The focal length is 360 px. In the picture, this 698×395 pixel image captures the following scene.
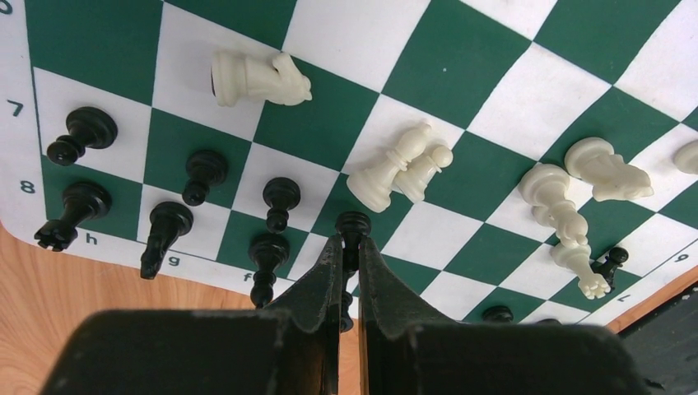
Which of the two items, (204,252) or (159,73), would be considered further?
(204,252)

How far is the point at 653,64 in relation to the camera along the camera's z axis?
0.406ft

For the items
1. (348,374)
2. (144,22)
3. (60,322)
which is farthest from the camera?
(348,374)

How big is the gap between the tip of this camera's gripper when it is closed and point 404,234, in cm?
3.4

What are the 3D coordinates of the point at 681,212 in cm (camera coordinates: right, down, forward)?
(15.7, 0.6, 16.9)

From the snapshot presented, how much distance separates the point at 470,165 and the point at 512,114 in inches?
1.00

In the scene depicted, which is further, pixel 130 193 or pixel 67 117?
pixel 130 193

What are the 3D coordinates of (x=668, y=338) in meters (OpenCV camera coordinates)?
(0.217, 0.095, 0.244)

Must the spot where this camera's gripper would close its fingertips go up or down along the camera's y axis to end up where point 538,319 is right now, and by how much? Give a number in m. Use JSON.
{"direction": "down", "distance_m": 0.057}

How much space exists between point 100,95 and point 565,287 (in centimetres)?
24.1

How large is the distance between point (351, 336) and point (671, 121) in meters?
0.196

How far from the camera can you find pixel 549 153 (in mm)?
146

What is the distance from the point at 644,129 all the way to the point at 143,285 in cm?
24.6

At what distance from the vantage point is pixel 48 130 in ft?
0.432

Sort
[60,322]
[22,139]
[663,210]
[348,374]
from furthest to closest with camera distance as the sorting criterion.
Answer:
1. [348,374]
2. [60,322]
3. [663,210]
4. [22,139]

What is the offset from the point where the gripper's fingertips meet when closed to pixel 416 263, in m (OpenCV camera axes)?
(0.033, 0.015, 0.035)

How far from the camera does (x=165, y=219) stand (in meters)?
0.150

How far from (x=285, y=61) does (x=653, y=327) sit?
285 mm

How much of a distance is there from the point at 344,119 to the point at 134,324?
11.0 centimetres

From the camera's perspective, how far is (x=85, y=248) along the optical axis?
17.0 centimetres

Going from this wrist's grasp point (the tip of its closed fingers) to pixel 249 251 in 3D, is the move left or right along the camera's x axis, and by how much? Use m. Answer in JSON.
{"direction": "left", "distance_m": 0.048}

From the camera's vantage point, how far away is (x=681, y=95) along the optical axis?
13.1cm

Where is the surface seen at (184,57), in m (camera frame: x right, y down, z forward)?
(-0.057, -0.048, 0.117)

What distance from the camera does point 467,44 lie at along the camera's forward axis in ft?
0.386

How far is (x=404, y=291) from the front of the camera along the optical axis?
0.089 meters

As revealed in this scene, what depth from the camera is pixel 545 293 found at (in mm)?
205

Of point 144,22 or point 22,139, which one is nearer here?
point 144,22
